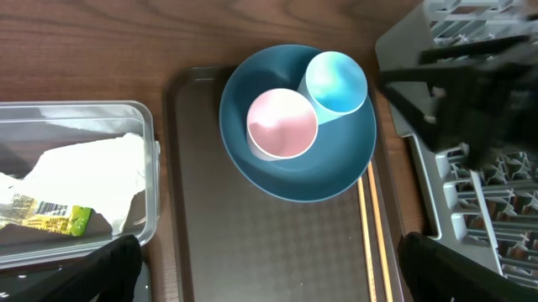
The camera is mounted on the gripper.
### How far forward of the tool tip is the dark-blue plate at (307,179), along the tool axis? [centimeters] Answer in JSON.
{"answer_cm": 24.1}

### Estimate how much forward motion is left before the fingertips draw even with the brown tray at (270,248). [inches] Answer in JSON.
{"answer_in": 7.3}

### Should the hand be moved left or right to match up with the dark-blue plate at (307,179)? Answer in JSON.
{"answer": "right"}

